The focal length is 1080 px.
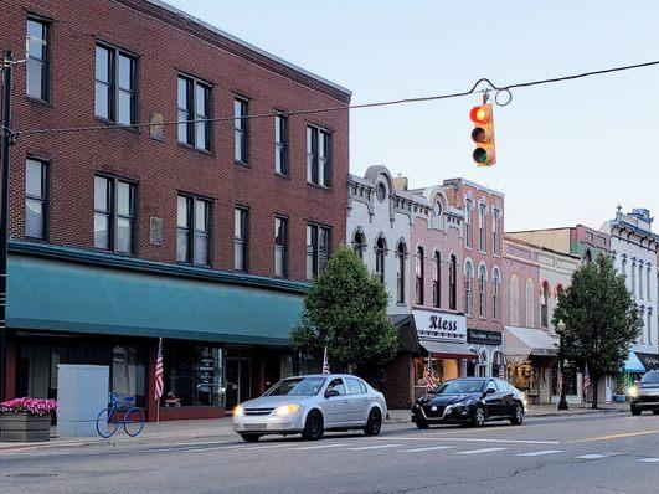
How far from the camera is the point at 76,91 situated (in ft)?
95.5

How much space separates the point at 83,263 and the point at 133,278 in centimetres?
205

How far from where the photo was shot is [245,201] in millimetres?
35639

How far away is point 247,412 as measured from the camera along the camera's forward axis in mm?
22458

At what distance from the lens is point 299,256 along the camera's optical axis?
38432 millimetres

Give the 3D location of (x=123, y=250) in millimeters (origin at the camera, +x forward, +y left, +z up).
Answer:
(30635, 5877, -89)

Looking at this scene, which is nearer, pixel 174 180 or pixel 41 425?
pixel 41 425

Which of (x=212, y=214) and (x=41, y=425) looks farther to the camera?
(x=212, y=214)

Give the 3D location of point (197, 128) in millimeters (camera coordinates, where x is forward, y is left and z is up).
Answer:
(34068, 4172, 3758)

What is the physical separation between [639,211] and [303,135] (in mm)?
40551

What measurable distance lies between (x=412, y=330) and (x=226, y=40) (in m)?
13.5

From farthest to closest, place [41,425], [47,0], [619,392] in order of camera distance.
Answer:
[619,392] > [47,0] > [41,425]

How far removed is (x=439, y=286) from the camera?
47438 millimetres

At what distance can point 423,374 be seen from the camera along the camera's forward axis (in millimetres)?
45214

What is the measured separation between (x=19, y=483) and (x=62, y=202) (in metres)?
16.2

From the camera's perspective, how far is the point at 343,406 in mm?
23627

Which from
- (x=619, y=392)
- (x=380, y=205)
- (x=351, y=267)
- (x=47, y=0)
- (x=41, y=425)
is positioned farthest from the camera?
(x=619, y=392)

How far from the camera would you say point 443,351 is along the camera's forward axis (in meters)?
44.7

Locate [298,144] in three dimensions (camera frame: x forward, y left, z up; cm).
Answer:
(3877, 112, 369)

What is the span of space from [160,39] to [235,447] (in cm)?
1598

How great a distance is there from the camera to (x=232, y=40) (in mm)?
35199

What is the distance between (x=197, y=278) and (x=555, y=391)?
30820mm

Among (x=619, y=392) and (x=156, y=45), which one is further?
(x=619, y=392)
